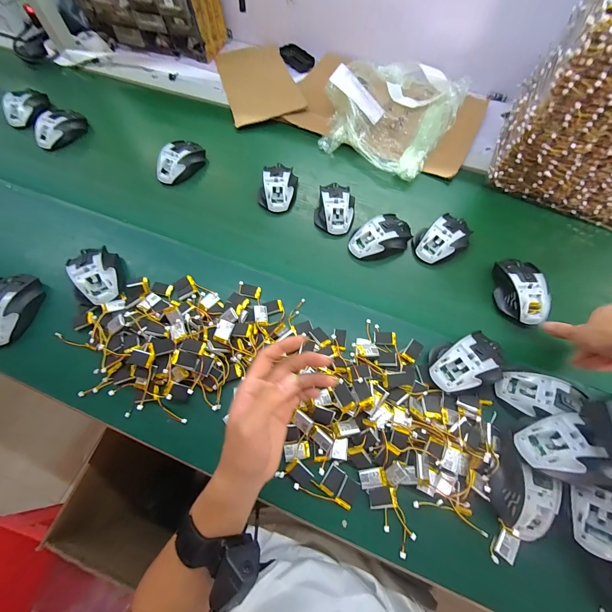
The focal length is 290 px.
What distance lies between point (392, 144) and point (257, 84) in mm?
387

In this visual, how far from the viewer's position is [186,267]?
21.66 inches

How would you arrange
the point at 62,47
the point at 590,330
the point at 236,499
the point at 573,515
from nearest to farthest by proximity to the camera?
the point at 236,499
the point at 573,515
the point at 590,330
the point at 62,47

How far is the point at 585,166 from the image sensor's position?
1.626 ft

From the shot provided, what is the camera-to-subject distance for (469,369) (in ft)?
1.240

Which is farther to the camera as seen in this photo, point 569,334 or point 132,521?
point 132,521

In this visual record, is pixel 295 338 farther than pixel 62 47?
No

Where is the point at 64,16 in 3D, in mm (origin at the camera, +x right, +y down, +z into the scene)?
(-656, -788, 777)

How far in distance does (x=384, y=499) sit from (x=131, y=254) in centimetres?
55.1

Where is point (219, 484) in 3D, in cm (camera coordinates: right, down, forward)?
(-8.0, 16.4, 26.4)

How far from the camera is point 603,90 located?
41.5 centimetres

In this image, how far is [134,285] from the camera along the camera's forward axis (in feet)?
1.530

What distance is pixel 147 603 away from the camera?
0.976 feet

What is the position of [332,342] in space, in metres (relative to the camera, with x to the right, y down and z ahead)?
(0.040, 0.054, 0.426)

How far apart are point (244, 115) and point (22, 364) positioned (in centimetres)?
64.7

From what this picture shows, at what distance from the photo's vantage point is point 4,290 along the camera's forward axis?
1.462 feet

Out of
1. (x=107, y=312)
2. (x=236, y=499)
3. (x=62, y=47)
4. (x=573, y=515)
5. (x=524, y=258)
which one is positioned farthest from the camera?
(x=62, y=47)

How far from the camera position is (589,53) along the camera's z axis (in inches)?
15.44

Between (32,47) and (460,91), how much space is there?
3.821 feet

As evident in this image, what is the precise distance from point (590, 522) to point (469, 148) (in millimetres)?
679

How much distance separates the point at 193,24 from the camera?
708 millimetres

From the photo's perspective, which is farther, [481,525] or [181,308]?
[181,308]

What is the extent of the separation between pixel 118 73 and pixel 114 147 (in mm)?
182
